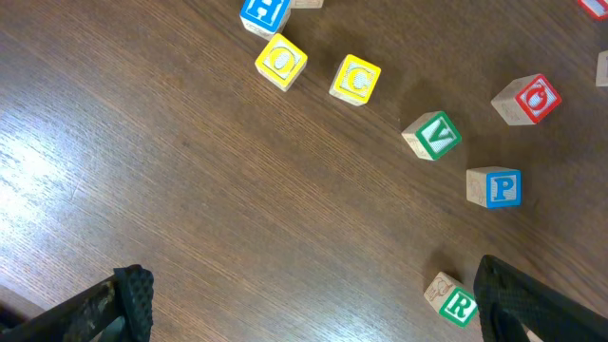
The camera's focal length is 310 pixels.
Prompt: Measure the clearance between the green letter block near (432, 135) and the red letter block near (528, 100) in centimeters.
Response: about 5.1 cm

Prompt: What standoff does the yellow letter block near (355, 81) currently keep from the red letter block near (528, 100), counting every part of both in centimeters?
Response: about 10.9 cm

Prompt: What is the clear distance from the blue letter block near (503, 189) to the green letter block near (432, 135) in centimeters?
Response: about 3.9 cm

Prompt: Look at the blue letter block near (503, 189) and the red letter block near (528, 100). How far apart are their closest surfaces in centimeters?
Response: about 4.0 cm

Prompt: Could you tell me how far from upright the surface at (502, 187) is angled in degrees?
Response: about 89 degrees

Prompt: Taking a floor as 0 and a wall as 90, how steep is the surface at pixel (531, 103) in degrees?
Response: about 1 degree

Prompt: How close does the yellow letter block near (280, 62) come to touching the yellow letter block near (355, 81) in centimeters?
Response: about 2.5 cm

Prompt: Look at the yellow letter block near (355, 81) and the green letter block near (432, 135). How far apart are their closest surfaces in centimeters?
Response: about 4.3 cm

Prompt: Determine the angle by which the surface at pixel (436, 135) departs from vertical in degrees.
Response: about 90 degrees

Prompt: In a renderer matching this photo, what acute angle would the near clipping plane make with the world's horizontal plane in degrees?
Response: about 7 degrees

